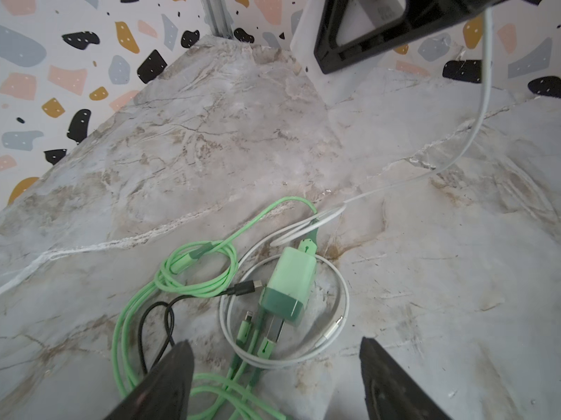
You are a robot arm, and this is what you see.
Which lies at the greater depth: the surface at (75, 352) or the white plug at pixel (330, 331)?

The surface at (75, 352) is farther.

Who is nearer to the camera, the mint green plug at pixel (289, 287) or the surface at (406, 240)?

The mint green plug at pixel (289, 287), it seems.

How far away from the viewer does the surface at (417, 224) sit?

The depth is 8.4 inches.

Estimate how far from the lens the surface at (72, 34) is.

I'd say 12.2 inches.

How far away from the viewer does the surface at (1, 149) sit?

Close to 11.3 inches.

